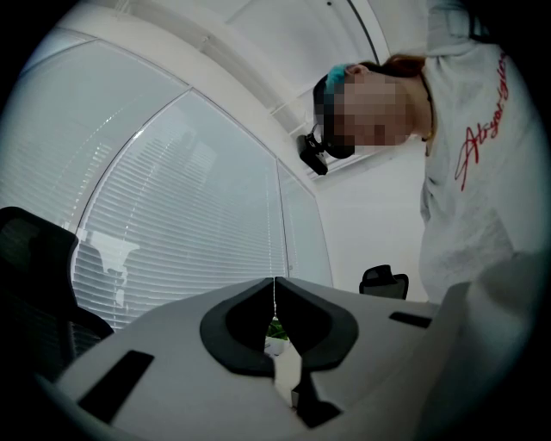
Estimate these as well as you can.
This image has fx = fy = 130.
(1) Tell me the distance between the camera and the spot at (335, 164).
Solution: 200.1cm
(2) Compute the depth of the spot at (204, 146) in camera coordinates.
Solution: 66.5cm
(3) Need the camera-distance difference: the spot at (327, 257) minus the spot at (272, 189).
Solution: 59.9cm
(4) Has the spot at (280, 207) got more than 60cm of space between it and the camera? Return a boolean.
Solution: True
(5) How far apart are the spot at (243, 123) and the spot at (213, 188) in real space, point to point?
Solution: 86.4cm
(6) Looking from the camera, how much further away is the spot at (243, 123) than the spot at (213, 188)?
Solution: 42.0cm
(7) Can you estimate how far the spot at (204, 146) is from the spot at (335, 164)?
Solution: 203.6cm
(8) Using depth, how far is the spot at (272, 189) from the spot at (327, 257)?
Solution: 127.3cm
